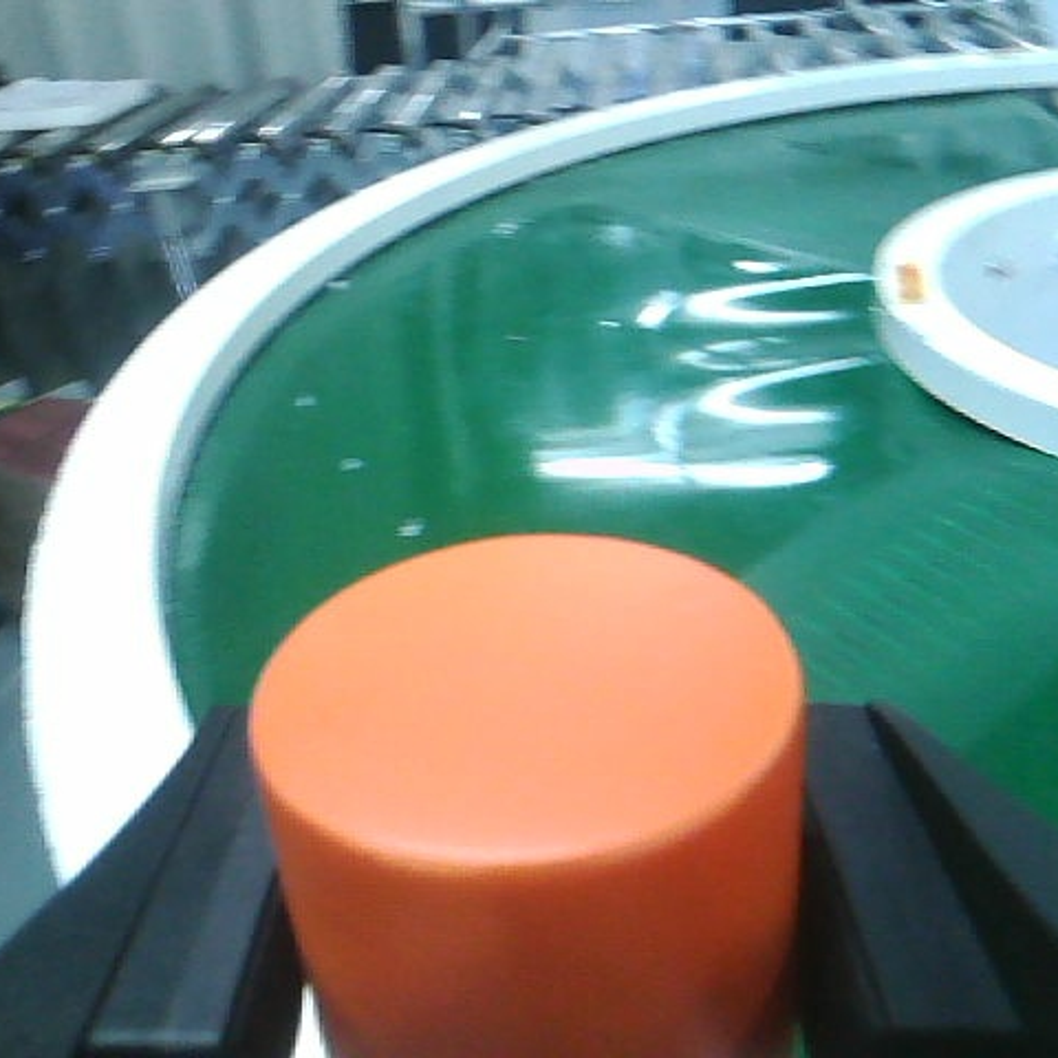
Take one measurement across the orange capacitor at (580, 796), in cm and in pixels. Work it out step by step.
Actual size ≈ 4.3 cm
Edges: (265, 796), (799, 796)
Size in pixels = 799 - 265 = 534 px
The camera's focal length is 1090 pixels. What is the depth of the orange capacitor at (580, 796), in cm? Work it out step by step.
Distance from the camera = focal length · actual size / size in pixels = 1090 · 4.3 / 534 = 8.8 cm
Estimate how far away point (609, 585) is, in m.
0.107
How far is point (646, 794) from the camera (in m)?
0.082
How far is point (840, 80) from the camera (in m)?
1.403
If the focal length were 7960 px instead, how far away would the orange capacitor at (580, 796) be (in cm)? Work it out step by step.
Distance from the camera = focal length · actual size / size in pixels = 7960 · 4.3 / 534 = 64.1 cm
